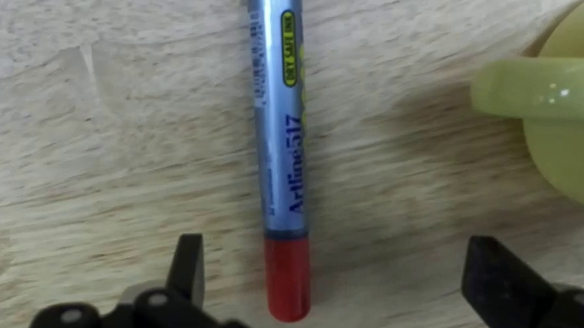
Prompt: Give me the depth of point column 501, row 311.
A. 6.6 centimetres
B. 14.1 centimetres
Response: B.

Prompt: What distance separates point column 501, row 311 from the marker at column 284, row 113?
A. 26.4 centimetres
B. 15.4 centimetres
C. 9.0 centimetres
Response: C.

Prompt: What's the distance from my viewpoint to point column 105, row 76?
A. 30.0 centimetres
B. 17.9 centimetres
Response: B.

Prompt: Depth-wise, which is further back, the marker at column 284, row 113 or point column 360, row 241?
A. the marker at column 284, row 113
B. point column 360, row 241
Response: B.

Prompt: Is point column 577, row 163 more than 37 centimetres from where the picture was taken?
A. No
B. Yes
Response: A.

